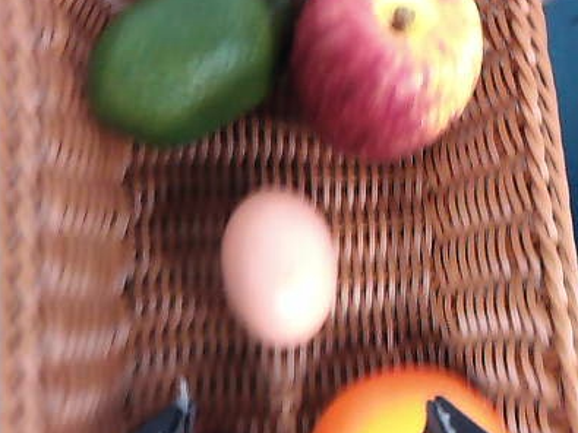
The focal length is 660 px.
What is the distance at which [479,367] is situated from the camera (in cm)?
25.9

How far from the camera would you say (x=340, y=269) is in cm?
28.0

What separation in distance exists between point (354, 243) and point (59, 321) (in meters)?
0.12

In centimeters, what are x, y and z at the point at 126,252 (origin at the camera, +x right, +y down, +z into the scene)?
(-6.5, 1.5, 27.0)

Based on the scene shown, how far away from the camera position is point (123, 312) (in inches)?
10.36

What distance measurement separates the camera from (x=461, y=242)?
10.73 inches

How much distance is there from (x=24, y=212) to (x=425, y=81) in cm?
14.0

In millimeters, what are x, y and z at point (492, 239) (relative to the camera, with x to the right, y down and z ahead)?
(80, 9, 260)

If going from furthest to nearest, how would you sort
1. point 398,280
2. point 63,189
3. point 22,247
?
point 398,280 → point 63,189 → point 22,247

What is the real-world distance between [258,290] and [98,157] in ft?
0.27

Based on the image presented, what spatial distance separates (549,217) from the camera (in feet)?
0.78

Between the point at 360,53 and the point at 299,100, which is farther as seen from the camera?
the point at 299,100

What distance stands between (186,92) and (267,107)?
0.06 meters

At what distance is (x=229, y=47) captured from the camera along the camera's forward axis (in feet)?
0.79

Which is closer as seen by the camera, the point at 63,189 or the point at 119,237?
the point at 63,189

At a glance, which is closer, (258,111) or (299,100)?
(299,100)

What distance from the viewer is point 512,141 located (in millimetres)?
255

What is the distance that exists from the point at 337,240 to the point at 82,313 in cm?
10.6

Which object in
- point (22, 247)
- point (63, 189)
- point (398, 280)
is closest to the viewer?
point (22, 247)

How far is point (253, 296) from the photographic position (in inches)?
9.53

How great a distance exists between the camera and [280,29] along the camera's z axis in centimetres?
25.6

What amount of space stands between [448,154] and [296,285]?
0.09 metres

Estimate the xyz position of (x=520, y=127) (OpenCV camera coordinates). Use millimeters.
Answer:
(88, -34, 254)
